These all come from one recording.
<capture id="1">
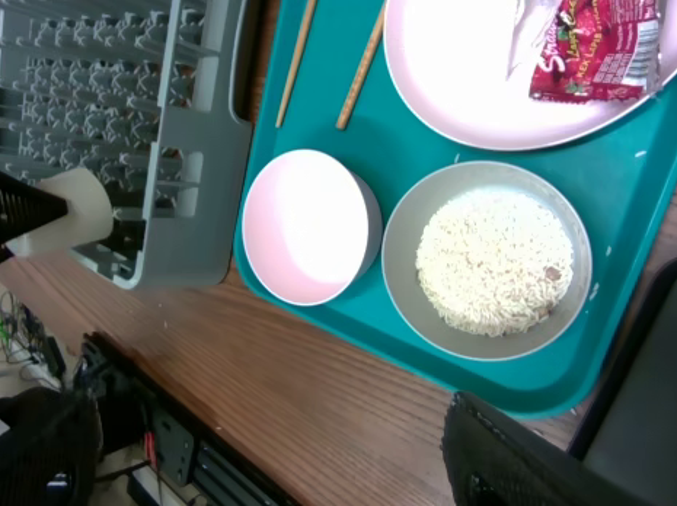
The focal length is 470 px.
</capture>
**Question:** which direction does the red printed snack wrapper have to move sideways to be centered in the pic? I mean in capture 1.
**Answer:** left

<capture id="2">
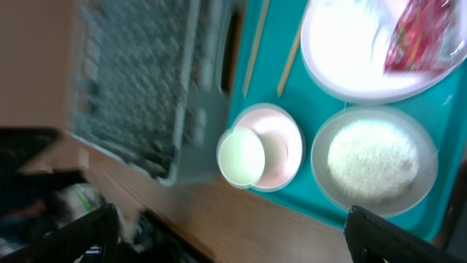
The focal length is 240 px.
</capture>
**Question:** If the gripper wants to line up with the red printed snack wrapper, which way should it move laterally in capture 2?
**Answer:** right

